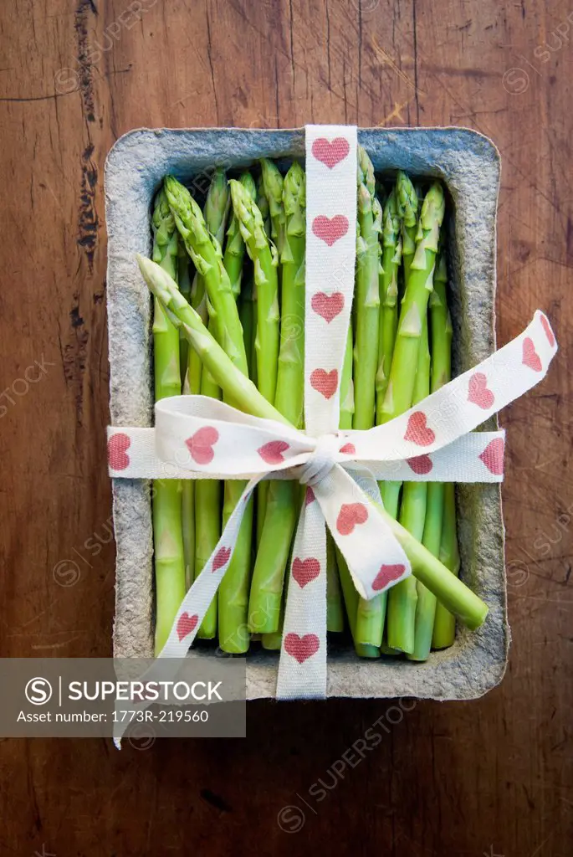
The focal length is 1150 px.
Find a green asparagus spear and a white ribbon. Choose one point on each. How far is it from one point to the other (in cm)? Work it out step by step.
Green asparagus spear: at (366, 349), depth ≈ 45.3 cm
White ribbon: at (322, 438), depth ≈ 42.6 cm
Gap across the image ≈ 4.0 cm
Depth gap = 45.3 − 42.6 = 2.7 cm
Straight-line distance = √(gap across the image² + depth gap²) = √(4.0² + 2.7²) = 4.8 cm
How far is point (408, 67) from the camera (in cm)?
51.1
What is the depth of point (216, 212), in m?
0.459
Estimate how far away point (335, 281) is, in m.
0.435
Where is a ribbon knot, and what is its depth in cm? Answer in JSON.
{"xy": [319, 460], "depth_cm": 42.3}
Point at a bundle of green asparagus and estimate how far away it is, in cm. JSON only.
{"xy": [263, 344], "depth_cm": 45.0}
